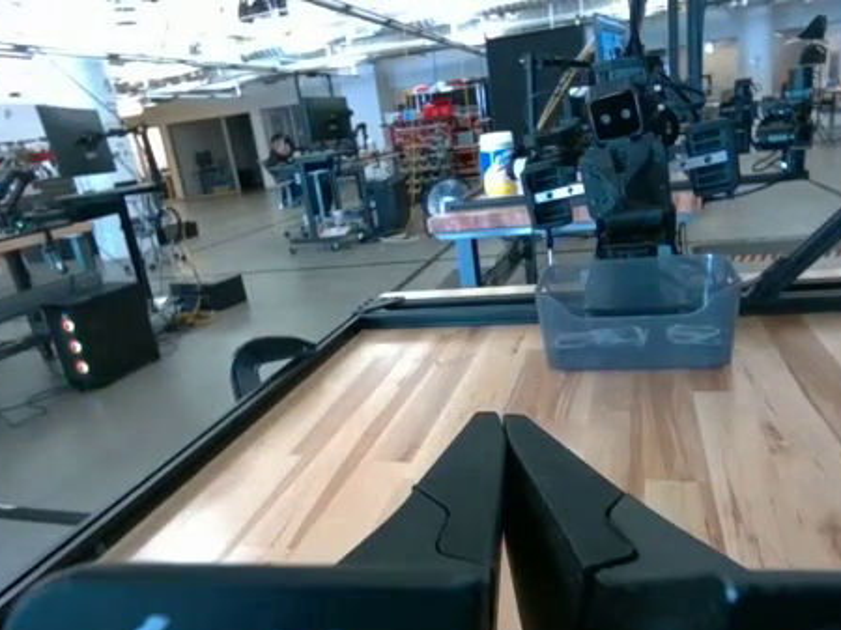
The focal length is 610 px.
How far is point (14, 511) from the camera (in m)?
2.326
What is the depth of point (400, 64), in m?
4.849
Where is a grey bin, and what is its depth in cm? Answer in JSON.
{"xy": [660, 335], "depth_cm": 58.8}
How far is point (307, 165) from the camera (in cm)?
498.9
